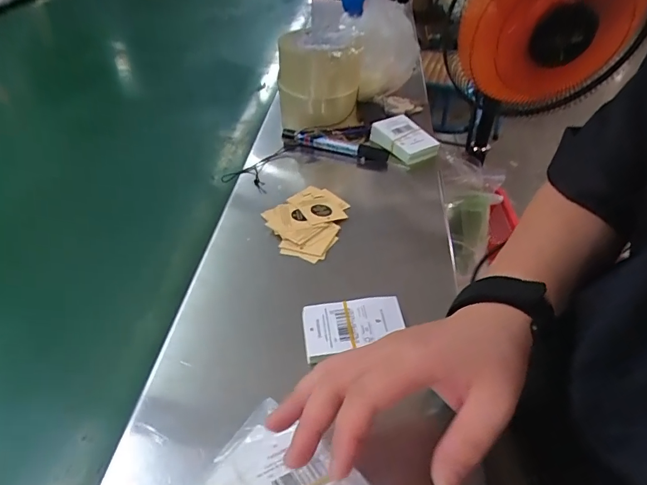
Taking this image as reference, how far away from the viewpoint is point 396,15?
599 mm

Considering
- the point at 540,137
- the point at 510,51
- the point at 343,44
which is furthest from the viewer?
the point at 540,137

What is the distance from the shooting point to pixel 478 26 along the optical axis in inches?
25.94

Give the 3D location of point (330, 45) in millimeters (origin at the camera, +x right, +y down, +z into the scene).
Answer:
(8, -232, 521)

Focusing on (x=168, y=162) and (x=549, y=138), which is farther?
(x=549, y=138)

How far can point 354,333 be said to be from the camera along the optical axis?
1.131ft

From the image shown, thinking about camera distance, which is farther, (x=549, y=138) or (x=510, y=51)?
(x=549, y=138)

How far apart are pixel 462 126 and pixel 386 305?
980mm

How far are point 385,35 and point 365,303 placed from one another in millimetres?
402

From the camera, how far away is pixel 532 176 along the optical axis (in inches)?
65.98

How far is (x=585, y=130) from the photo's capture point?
0.355 meters

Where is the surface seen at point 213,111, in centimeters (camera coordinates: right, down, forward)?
(-23.8, -28.4, 95.5)

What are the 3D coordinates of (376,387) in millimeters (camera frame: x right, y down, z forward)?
(25, 70, 213)

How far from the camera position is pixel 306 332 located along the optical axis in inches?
13.79

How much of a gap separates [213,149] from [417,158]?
0.763 m

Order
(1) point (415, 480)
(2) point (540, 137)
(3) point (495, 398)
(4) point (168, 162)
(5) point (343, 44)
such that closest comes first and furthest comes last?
1. (3) point (495, 398)
2. (1) point (415, 480)
3. (5) point (343, 44)
4. (4) point (168, 162)
5. (2) point (540, 137)

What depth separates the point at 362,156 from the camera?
54.1 cm

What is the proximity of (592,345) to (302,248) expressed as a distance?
0.250 m

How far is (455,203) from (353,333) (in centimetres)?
46.2

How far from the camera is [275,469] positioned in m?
0.250

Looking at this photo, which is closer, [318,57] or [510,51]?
[318,57]

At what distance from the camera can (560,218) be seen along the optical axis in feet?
1.086

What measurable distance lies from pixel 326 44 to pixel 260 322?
53.3cm
